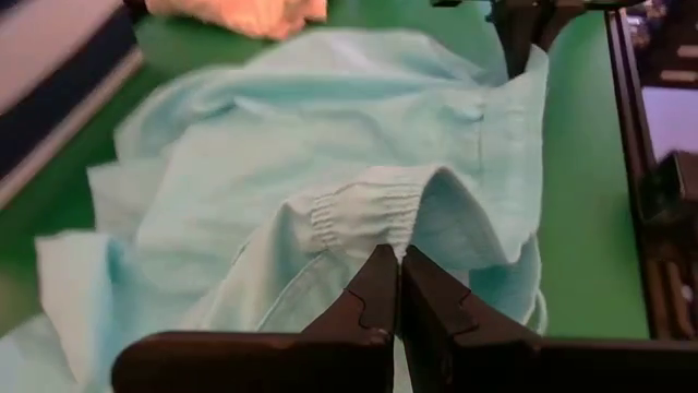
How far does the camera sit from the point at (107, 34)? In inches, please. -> 17.4 inches
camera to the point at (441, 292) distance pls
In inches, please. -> 2.9 inches
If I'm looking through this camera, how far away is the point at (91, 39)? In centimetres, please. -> 42.0 centimetres
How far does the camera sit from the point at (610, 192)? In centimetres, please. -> 30.6 centimetres
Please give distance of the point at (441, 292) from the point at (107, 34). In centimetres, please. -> 54.6 centimetres
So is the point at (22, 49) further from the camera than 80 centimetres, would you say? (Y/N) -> N
